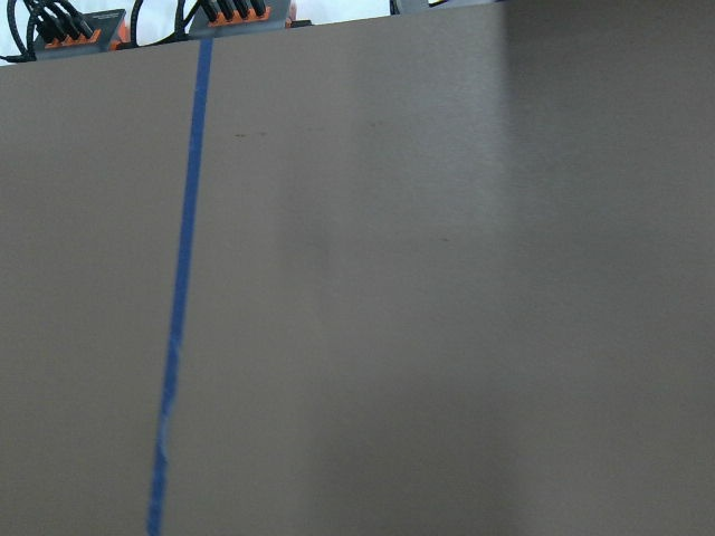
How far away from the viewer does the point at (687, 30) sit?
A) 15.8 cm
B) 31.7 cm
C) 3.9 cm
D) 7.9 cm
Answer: B) 31.7 cm
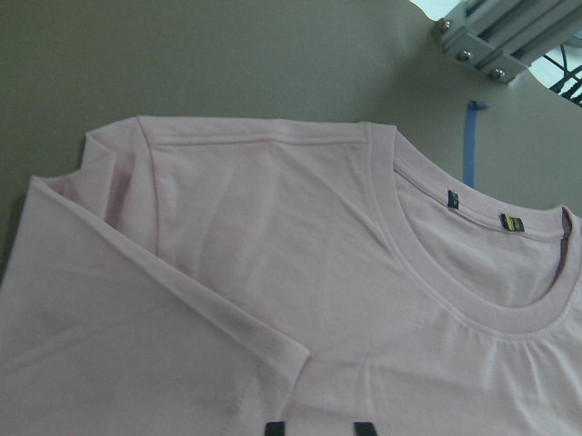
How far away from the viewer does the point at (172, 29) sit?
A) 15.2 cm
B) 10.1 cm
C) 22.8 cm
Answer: C) 22.8 cm
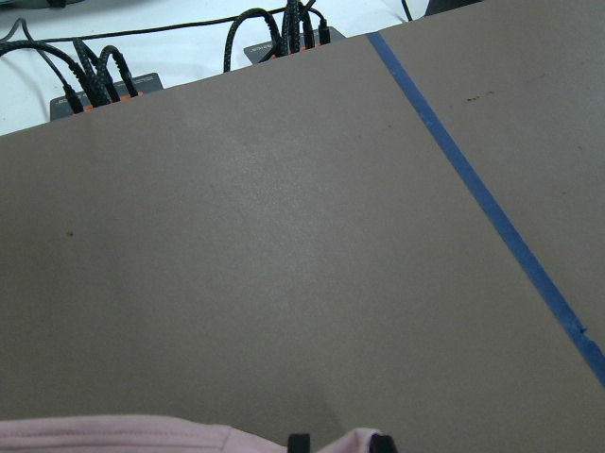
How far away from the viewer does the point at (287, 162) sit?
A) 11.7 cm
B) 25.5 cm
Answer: B) 25.5 cm
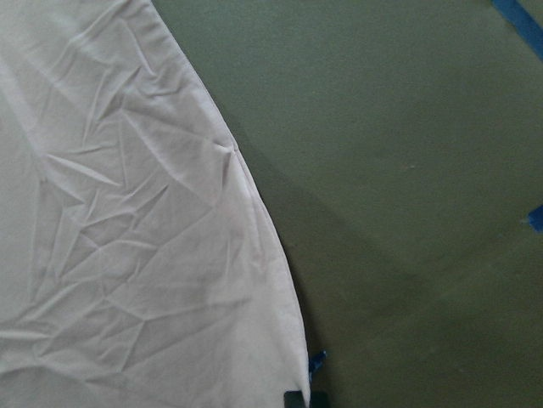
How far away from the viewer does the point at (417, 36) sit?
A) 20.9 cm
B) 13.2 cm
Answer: A) 20.9 cm
